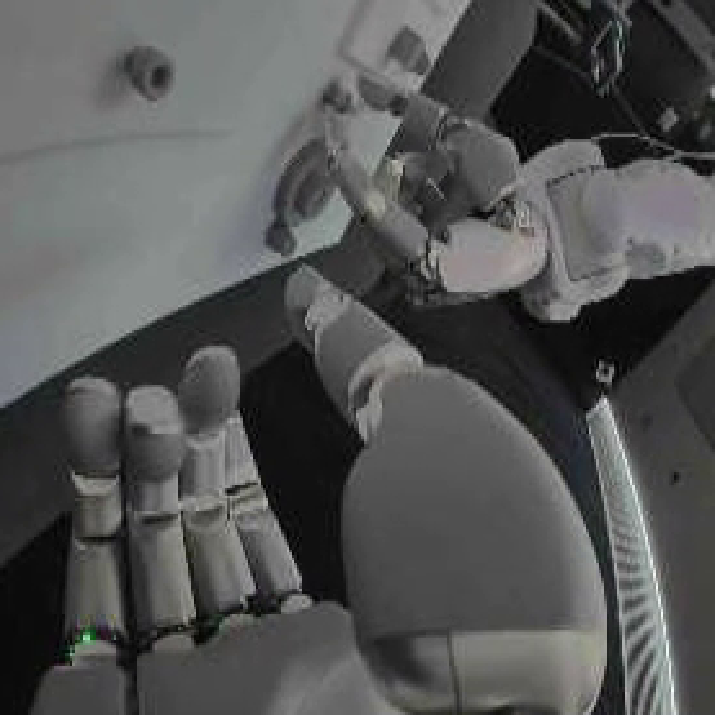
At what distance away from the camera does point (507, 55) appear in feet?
1.639

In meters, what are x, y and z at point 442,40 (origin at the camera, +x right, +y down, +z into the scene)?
(0.088, -0.246, 0.288)

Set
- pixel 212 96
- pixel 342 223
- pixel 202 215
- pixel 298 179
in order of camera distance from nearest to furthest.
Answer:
pixel 212 96 < pixel 202 215 < pixel 298 179 < pixel 342 223

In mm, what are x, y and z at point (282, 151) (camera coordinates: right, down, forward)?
(-46, -109, 211)

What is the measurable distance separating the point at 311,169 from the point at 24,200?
0.601 feet

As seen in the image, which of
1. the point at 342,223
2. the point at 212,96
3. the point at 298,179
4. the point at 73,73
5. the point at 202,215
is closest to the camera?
the point at 73,73

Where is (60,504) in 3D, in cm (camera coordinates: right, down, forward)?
(-24.7, 9.4, 21.0)

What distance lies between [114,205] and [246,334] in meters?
0.249

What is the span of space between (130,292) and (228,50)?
11.3cm

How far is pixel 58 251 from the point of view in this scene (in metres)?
0.107

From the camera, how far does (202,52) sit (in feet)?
0.364

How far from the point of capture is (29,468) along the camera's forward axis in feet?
0.529

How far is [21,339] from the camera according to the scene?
0.359 ft

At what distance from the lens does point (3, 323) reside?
0.096 m

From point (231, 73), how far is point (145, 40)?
5.1cm

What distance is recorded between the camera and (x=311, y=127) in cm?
22.1

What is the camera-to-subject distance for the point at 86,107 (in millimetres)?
82

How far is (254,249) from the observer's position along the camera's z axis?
25.9cm

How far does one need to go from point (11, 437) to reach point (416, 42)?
334mm

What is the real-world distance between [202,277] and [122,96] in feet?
0.441

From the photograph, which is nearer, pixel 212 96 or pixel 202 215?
pixel 212 96

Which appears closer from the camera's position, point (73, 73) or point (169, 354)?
point (73, 73)

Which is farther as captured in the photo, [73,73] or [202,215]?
[202,215]
